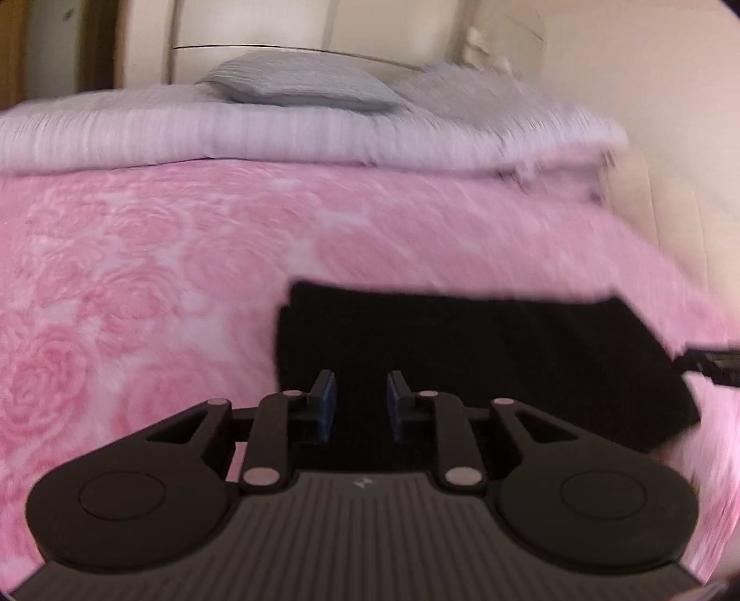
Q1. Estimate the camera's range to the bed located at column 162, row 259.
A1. about 33.7 cm

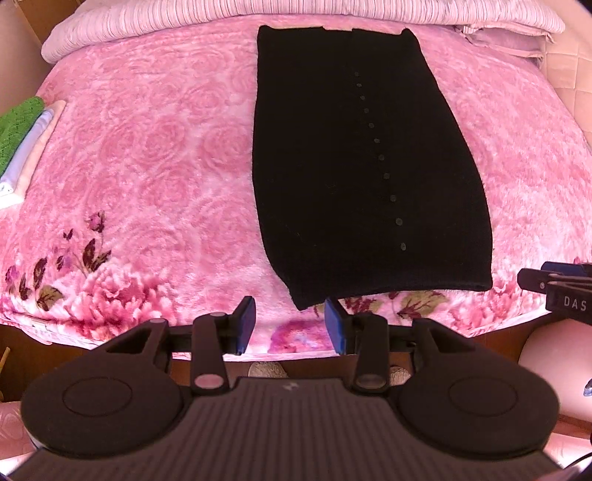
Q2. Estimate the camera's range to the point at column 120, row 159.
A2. about 45.2 cm

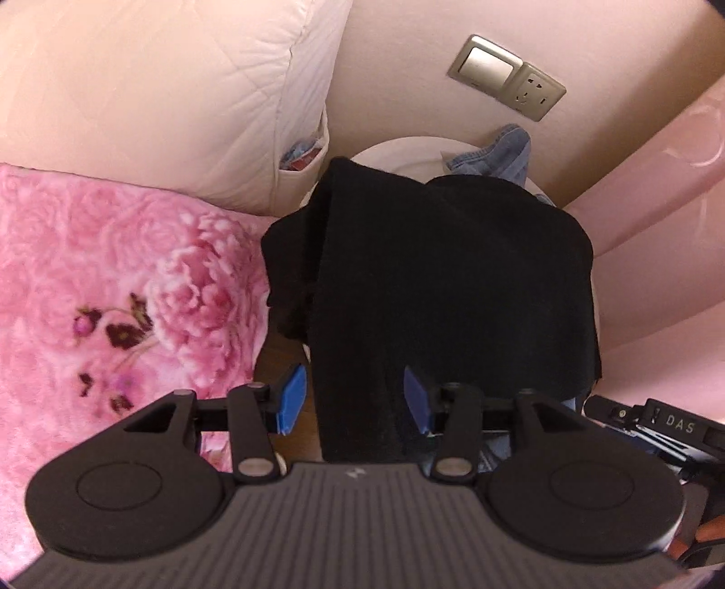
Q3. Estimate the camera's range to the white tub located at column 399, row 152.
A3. about 46.2 cm

